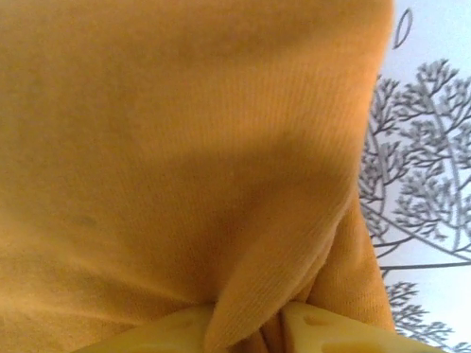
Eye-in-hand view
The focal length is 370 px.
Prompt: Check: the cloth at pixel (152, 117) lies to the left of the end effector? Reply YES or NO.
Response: YES

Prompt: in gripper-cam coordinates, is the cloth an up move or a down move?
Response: up

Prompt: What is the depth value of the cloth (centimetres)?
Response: 8.3

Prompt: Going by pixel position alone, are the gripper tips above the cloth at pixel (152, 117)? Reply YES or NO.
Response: NO

